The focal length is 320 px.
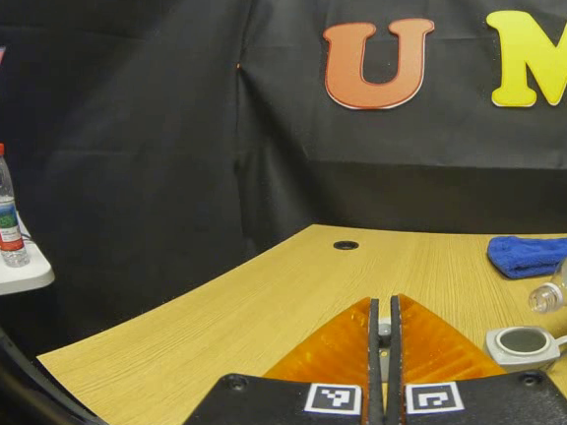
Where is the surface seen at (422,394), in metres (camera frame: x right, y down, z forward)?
(0.031, 0.058, 0.066)

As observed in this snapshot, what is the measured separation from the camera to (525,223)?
1.832ft

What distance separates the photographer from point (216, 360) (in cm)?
28.6

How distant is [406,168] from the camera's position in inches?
27.23

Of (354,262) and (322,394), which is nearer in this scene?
(322,394)

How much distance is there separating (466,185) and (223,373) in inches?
25.23

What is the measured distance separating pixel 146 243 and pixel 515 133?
3.146 feet

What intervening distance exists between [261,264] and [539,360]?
466 millimetres

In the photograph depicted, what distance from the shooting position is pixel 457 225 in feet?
2.140

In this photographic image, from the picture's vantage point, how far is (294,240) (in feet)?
2.308

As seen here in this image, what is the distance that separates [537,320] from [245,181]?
2.725 feet

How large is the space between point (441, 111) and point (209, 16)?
750 mm

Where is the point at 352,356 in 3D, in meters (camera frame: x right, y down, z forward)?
(0.020, 0.060, 0.102)

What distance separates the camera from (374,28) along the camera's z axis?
2.249 feet

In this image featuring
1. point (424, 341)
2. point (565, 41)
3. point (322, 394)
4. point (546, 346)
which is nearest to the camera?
point (322, 394)

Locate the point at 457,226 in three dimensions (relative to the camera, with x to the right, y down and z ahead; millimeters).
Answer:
(399, 48, 653)

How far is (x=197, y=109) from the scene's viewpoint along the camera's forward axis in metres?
0.820

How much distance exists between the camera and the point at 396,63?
0.670 metres

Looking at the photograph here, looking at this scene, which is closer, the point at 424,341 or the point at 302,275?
the point at 424,341

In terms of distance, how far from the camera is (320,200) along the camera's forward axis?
2.762 feet

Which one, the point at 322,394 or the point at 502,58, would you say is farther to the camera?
the point at 502,58

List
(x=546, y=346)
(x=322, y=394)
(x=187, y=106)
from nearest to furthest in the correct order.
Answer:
(x=322, y=394)
(x=546, y=346)
(x=187, y=106)

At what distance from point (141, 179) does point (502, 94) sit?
913 mm
